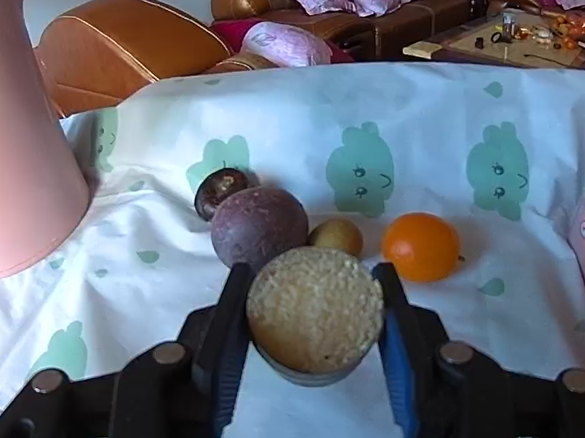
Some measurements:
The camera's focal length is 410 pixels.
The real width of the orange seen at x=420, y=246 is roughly 0.041 m.
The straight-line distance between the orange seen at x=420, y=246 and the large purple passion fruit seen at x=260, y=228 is 0.078 m.
